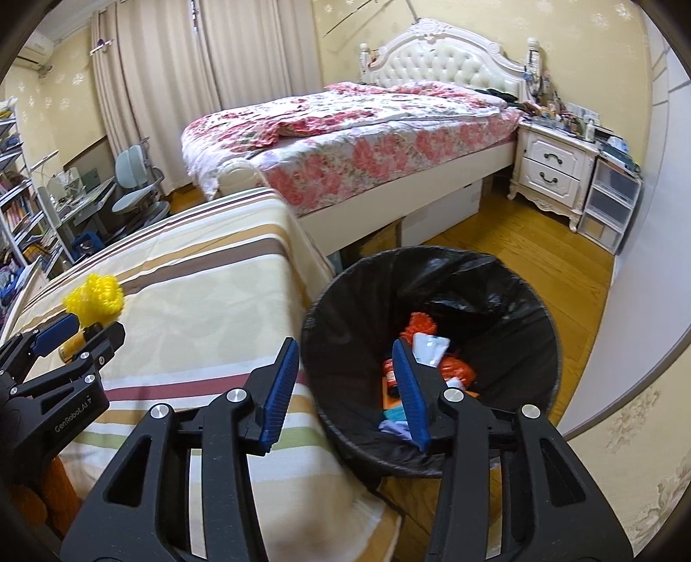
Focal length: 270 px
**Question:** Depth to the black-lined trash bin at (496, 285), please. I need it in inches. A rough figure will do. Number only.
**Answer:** 11

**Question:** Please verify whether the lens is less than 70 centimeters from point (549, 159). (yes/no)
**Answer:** no

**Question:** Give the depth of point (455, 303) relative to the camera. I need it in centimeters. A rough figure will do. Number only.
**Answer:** 32

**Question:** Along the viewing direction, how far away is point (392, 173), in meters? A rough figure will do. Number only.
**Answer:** 0.84

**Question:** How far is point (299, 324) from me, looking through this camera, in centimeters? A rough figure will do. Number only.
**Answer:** 23

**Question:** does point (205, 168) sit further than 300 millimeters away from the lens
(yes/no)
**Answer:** yes

